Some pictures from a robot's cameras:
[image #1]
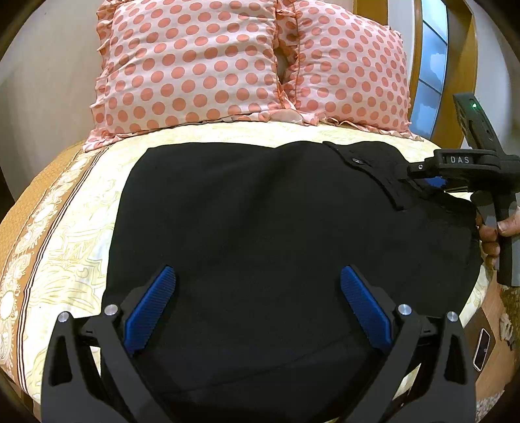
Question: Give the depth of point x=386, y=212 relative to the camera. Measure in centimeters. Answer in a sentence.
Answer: It's 14.4 centimetres away.

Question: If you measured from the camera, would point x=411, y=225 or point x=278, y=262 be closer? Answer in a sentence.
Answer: Point x=278, y=262 sits closer.

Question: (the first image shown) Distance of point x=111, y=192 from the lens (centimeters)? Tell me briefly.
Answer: Around 19.2 centimetres.

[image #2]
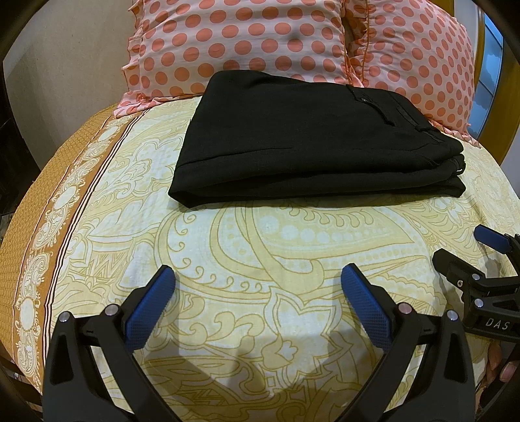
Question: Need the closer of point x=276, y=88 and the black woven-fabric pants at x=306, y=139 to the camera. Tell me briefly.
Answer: the black woven-fabric pants at x=306, y=139

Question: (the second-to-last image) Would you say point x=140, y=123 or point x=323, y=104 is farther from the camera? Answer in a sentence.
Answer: That would be point x=323, y=104.

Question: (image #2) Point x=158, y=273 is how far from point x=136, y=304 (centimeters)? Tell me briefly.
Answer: About 2.7 centimetres apart.

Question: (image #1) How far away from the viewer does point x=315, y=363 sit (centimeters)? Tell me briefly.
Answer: Somewhere near 7.4 centimetres.

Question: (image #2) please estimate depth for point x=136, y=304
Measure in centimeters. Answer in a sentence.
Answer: I'd say 6.9 centimetres.

